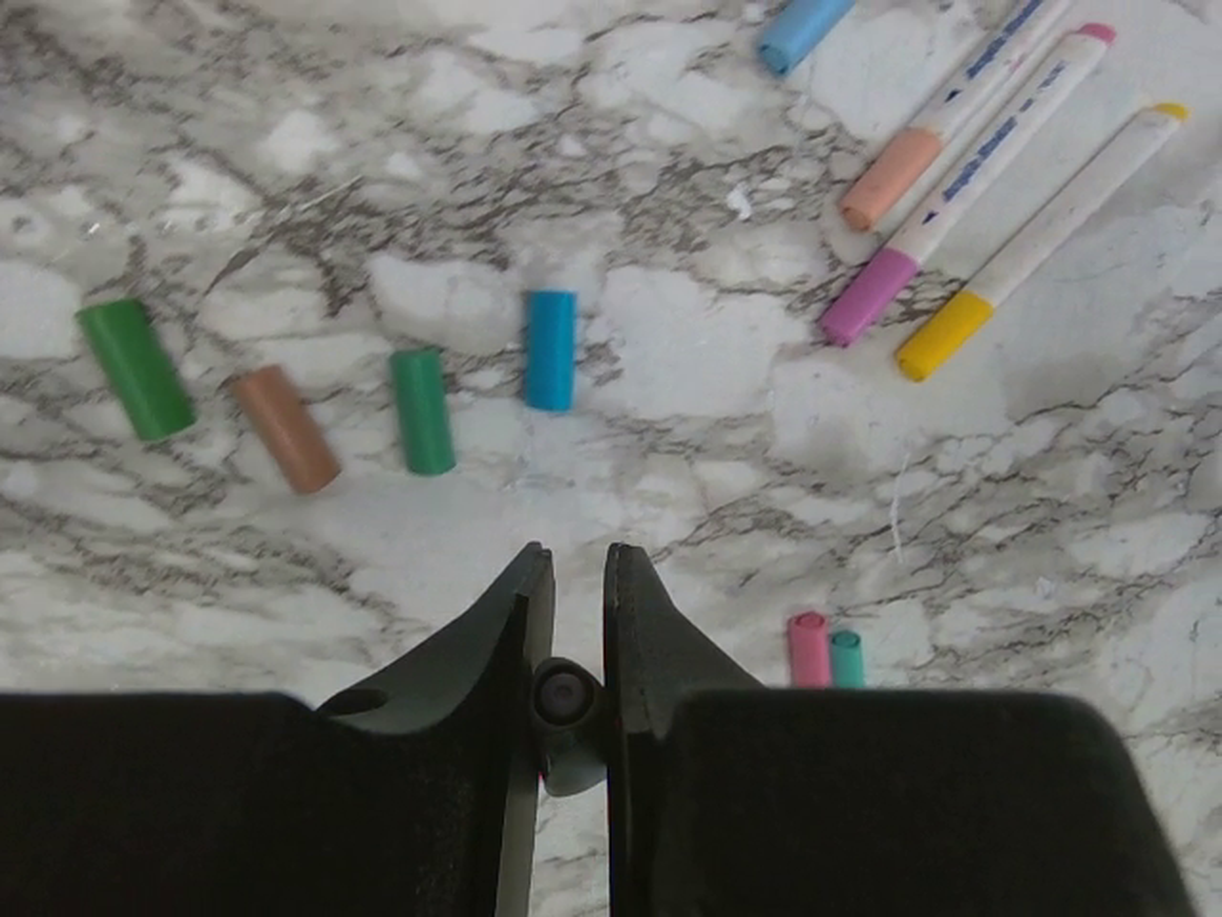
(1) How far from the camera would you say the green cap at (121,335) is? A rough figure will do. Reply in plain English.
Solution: The green cap at (121,335) appears at a camera distance of 16 centimetres.
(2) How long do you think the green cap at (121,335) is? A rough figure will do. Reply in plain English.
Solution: Measured end to end, the green cap at (121,335) is approximately 3 centimetres.
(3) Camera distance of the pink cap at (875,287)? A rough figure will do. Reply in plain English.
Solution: The pink cap at (875,287) lies at roughly 22 centimetres from the camera.
